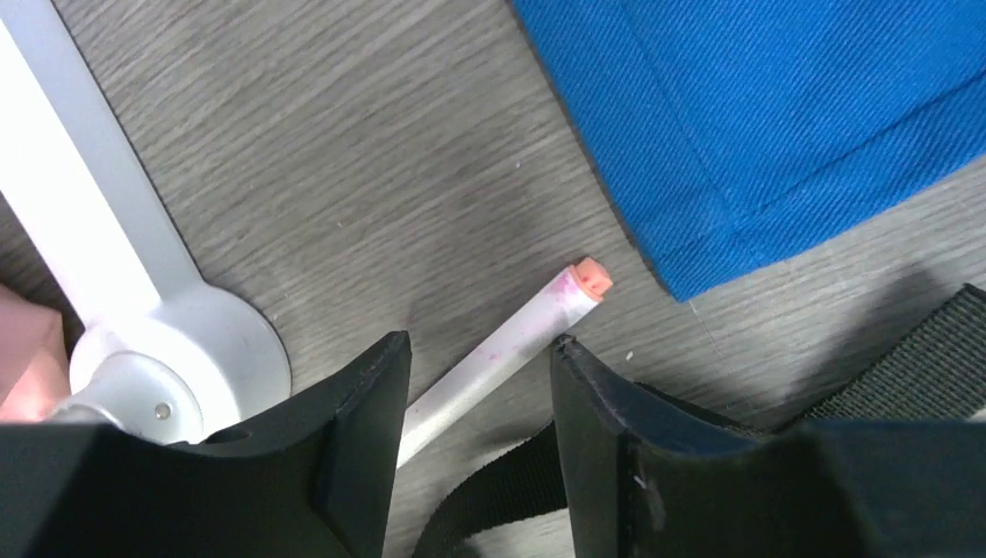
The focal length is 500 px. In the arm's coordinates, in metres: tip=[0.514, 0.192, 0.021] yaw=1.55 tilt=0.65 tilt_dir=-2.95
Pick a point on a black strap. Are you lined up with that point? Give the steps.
Black strap: at (922, 383)
Going straight down, the gripper lands at: (476, 346)
Gap right in the picture ≈ 0.120 m
Gap up in the picture ≈ -0.004 m
Picture right, in the arm's axes = (cos(yaw), sin(yaw)) = (cos(1.55), sin(1.55)) = (0.021, 1.000)
Picture up, in the arm's axes = (-sin(yaw), cos(yaw)) = (-1.000, 0.021)
Move = gap right × picture right + gap up × picture up = 0.120 × (0.021, 1.000) + (-0.004) × (-1.000, 0.021) = (0.007, 0.120) m
Goal = tip + move = (0.514, 0.192) + (0.007, 0.120) = (0.521, 0.312) m
Length of the move = √(0.007² + 0.120²) = 0.120 m
Lined up (within 0.02 m)? 0.120 ≥ 0.02, so no
